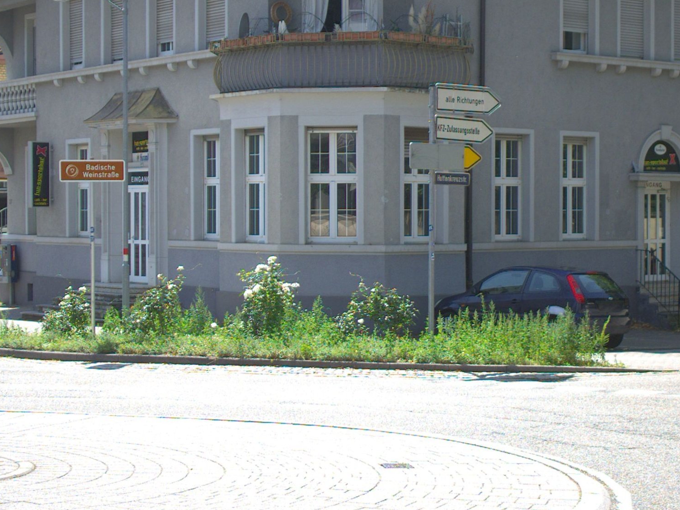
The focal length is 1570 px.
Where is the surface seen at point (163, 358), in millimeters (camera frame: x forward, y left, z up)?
(21801, 2452, -1429)

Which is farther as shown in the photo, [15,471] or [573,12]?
[573,12]

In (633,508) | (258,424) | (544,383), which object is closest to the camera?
(633,508)

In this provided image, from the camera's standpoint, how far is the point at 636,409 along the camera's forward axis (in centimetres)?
1603

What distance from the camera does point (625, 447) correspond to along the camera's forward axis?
12602mm

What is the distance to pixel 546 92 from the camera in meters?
32.7

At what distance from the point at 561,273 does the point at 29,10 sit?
20554 mm

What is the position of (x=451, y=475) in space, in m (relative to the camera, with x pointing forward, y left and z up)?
(10.69, -0.76, -1.49)

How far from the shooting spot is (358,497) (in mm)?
9456

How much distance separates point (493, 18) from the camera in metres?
31.7

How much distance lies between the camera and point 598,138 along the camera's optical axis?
1341 inches

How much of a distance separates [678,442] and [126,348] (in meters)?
11.0

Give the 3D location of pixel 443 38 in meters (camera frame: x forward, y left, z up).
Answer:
(29.79, -1.97, 4.09)

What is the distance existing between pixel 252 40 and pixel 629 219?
9.63 m

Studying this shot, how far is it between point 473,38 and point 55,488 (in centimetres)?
2208

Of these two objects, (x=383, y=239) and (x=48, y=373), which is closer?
(x=48, y=373)

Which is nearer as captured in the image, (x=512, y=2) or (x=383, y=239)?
(x=383, y=239)

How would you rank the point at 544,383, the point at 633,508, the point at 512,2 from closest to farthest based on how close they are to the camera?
the point at 633,508 → the point at 544,383 → the point at 512,2

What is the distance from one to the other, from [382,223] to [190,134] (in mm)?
6347

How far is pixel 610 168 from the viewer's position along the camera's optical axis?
33999 mm

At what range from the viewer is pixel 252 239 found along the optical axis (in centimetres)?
3094

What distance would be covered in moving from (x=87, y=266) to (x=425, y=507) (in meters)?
29.3

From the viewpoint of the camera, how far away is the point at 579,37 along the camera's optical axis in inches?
1351
